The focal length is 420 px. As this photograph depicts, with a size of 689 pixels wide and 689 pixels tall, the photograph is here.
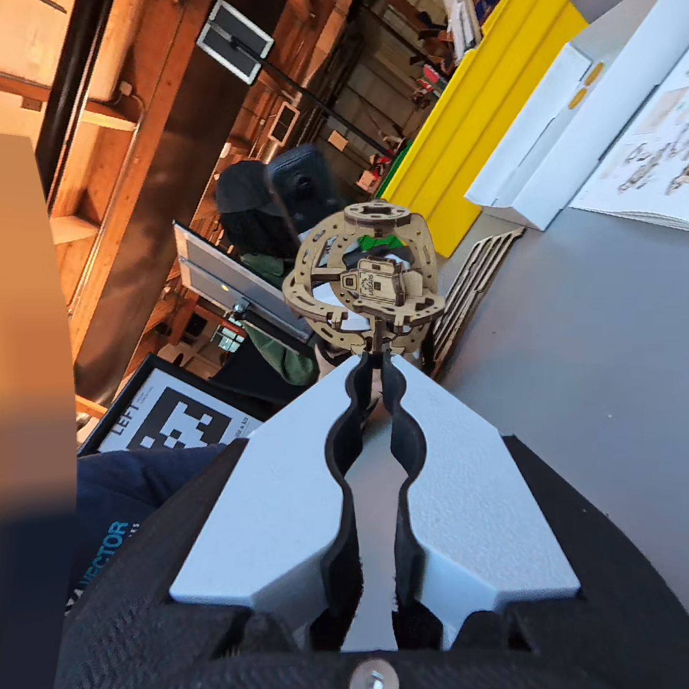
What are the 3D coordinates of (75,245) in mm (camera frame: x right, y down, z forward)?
(-3067, -1092, 5373)

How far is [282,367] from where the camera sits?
45.86 inches

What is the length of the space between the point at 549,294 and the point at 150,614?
268 millimetres

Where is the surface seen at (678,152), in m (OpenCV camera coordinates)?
(0.168, -0.094, 0.209)

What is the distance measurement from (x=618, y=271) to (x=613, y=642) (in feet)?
0.683

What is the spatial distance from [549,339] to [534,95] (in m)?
0.335

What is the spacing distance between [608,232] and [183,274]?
2.862ft

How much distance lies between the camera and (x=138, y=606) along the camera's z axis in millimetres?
61

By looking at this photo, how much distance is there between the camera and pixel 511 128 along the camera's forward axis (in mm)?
458

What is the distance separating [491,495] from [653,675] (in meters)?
0.034

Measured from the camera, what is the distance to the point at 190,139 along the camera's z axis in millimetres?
4983

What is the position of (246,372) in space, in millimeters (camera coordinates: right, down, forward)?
(-311, 101, 1415)

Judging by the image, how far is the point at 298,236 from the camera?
332 mm

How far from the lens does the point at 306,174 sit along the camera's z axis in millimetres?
310

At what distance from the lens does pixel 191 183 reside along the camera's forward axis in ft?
16.930

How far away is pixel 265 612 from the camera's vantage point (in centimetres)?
6.0

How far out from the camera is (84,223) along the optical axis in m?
5.157
